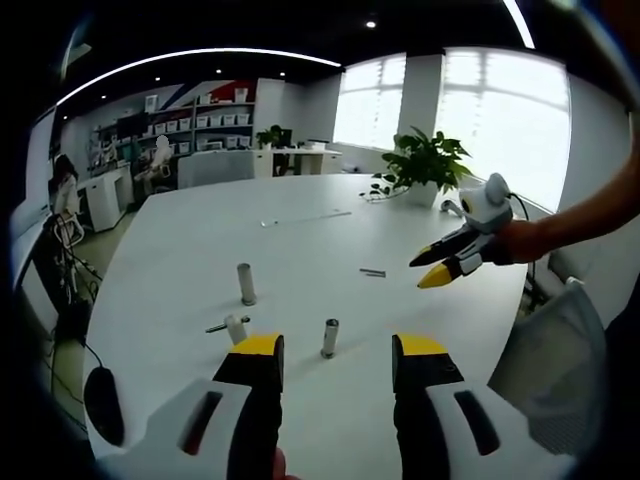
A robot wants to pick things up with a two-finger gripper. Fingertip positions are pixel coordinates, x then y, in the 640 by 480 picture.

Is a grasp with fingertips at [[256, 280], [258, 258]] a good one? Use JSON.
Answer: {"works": false, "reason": "finger_hits_object"}

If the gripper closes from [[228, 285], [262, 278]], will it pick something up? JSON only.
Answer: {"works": true}

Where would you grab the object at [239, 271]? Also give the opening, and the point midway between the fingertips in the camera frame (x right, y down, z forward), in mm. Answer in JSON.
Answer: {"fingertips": [[230, 282], [263, 285]], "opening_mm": 53, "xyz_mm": [-128, 58, 284]}

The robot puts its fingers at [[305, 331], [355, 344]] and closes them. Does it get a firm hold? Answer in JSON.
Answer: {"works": true}

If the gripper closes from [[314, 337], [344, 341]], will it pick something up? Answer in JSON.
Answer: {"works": true}

